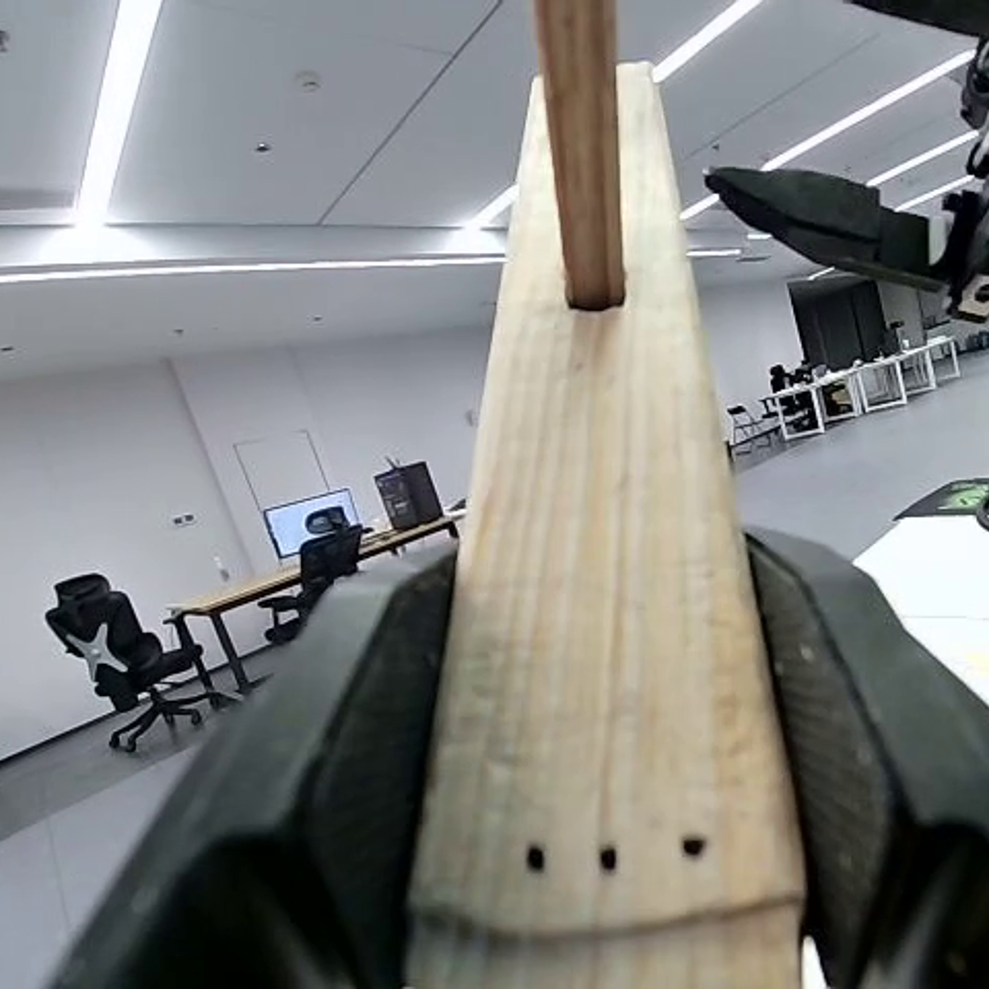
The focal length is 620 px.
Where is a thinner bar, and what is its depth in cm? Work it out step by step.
Pixel: (580, 145)
Endpoints: (551, 156), (619, 153)
Span in pixels = sqrt((619 - 551)^2 + (156 - 153)^2) = 68 px
Real span ≈ 1.0 cm
Distance from the camera = focal length * real span / span in pixels = 620 * 1.0 / 68 = 9.1 cm
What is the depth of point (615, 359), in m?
0.110
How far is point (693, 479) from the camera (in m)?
0.096
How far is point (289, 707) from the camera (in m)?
0.063
